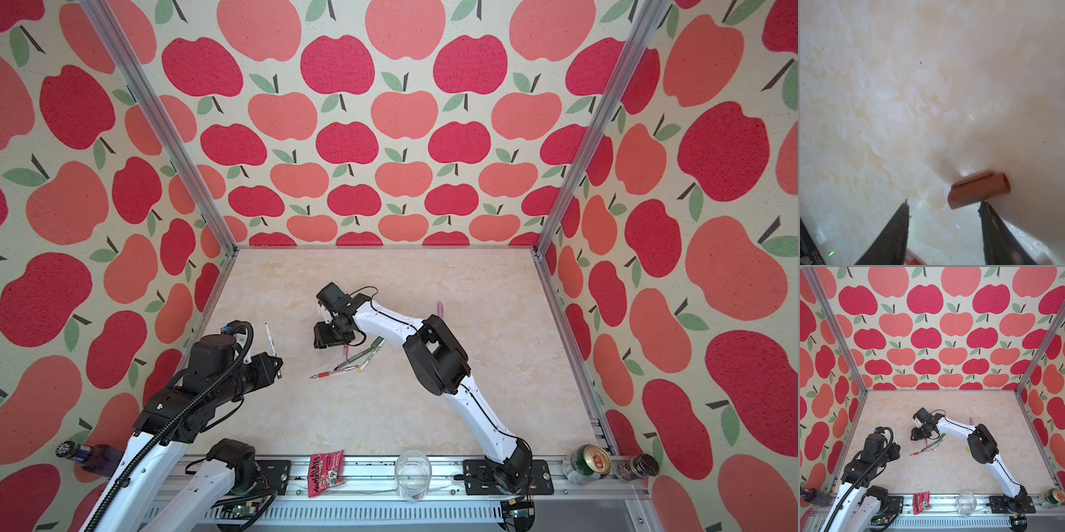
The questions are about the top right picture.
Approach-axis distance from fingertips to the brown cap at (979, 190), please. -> 0.6 centimetres.
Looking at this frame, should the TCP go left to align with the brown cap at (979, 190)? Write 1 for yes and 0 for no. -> 0
